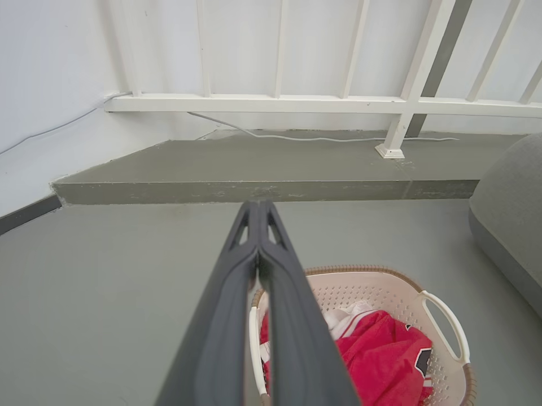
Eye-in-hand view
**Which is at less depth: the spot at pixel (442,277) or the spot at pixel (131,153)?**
The spot at pixel (442,277)

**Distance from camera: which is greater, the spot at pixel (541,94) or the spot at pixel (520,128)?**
The spot at pixel (520,128)

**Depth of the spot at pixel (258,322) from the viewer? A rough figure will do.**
397 millimetres

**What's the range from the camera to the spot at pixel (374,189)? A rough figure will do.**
812 millimetres

